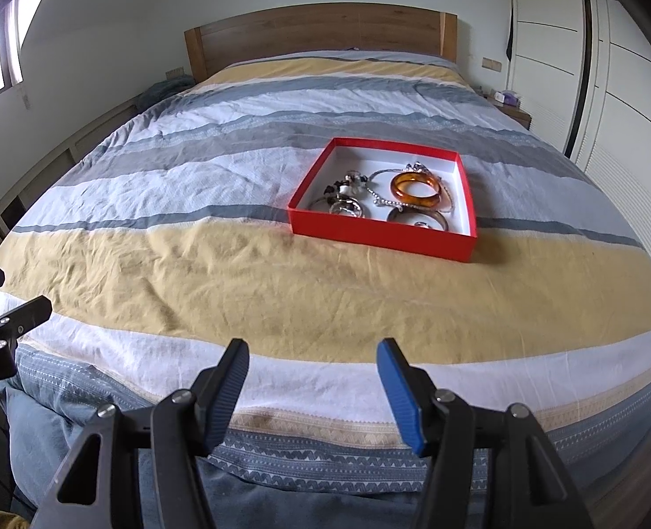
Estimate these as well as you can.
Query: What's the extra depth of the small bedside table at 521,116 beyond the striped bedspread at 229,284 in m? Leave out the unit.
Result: 1.00
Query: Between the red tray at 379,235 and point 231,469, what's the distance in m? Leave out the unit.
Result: 0.25
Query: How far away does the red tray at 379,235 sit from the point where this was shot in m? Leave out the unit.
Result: 0.28
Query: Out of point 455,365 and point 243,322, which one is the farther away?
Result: point 243,322
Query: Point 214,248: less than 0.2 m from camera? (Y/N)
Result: N
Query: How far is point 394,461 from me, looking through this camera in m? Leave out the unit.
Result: 0.15
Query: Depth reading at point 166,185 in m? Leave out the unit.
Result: 0.41
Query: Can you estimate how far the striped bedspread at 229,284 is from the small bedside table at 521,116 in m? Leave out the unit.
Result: 2.00
